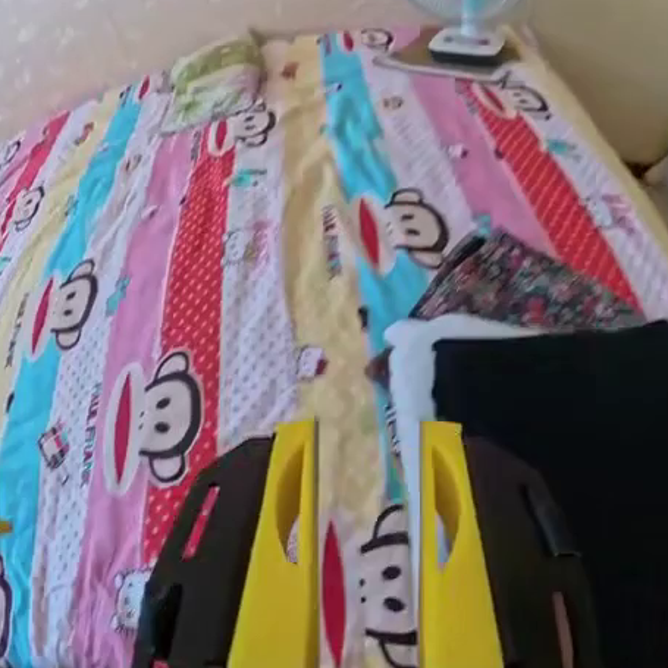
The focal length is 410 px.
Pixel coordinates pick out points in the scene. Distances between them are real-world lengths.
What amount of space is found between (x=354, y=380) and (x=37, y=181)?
1091 mm

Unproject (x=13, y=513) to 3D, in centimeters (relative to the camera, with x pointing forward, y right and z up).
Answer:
(47.0, -49.1, -23.4)

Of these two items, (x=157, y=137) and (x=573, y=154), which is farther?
(x=157, y=137)

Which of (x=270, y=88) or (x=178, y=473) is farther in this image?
(x=270, y=88)

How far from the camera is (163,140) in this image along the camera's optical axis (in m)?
0.918

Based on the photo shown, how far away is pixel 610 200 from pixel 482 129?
28.2 cm

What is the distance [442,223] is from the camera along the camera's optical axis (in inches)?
24.66

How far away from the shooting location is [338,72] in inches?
37.72

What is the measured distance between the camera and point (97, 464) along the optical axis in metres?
0.500

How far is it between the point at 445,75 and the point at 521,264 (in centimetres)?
64.0

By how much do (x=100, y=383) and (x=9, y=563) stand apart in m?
0.305

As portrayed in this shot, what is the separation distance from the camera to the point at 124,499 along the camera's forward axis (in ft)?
1.523

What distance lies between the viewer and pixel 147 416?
0.526 m

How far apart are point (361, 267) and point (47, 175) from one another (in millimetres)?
976

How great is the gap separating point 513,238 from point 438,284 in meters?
0.133

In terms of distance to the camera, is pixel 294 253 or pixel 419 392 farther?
pixel 294 253

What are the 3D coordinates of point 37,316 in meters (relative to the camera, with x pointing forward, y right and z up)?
(0.675, -0.557, 0.063)

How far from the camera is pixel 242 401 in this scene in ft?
1.687

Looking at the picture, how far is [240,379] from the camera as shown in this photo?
53.2 centimetres

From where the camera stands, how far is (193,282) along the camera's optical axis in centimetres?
63.6

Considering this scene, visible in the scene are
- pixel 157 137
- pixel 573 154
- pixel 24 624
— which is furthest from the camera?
pixel 157 137

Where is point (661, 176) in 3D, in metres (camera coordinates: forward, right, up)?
(1.396, 1.363, 0.769)

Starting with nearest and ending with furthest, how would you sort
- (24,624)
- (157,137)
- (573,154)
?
(24,624), (573,154), (157,137)
